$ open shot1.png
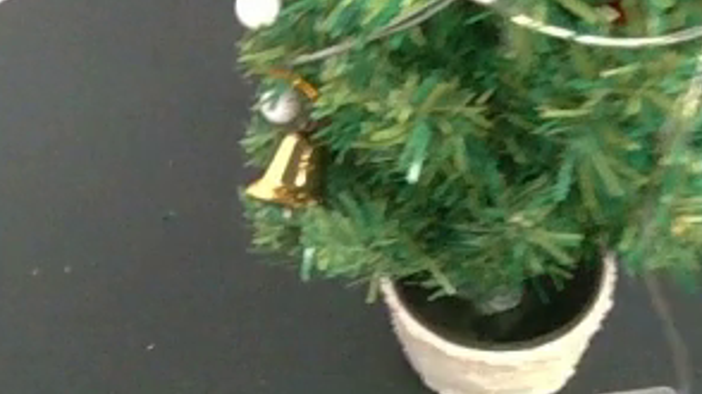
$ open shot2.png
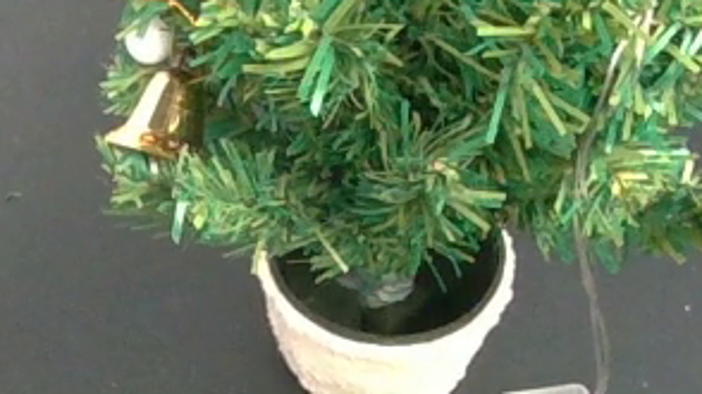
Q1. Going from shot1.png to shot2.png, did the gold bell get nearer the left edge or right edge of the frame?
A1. left edge

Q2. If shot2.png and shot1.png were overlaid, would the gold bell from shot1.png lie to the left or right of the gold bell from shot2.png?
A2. right

